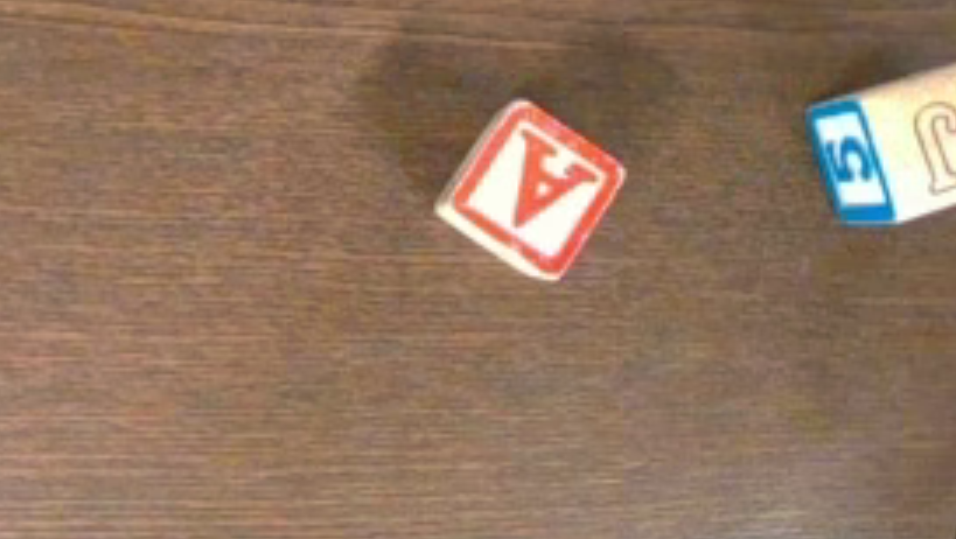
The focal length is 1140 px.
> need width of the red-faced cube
Roughly 1.2 inches.
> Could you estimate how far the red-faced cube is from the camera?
Roughly 9.8 inches.
